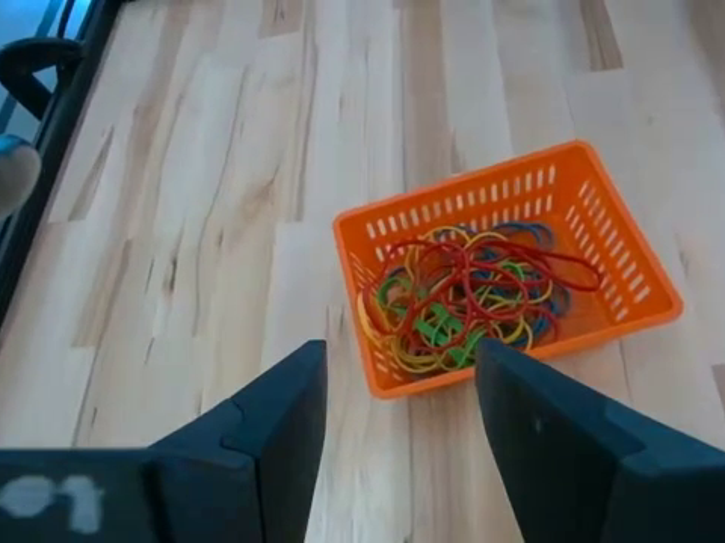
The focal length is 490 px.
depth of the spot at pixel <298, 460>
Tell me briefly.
Somewhere near 76 millimeters.
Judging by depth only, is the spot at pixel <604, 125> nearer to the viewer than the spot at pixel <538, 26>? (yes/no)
yes
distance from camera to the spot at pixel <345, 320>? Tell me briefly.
The spot at pixel <345, 320> sits about 324 millimeters away.
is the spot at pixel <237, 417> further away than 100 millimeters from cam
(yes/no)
no
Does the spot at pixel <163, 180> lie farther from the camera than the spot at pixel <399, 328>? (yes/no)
yes
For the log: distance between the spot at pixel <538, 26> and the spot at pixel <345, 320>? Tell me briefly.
approx 294 millimeters
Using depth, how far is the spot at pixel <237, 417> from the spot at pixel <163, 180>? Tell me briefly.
My estimate is 395 millimeters.
